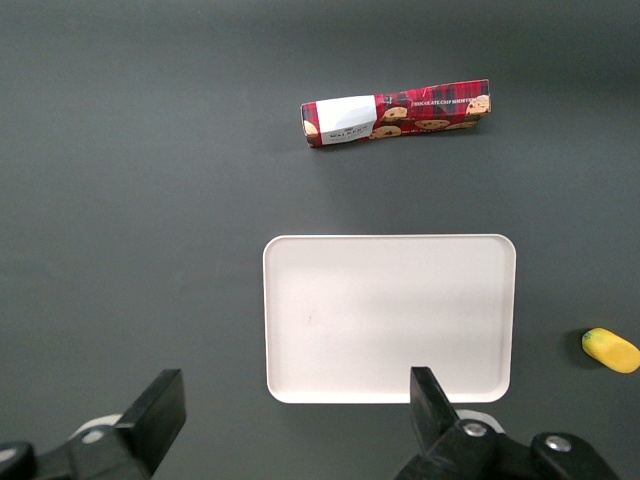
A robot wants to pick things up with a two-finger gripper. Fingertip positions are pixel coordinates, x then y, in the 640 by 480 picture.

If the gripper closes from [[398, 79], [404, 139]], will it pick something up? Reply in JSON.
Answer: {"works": true}

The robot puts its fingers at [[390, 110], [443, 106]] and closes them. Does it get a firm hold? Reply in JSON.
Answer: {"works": false, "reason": "too_narrow"}

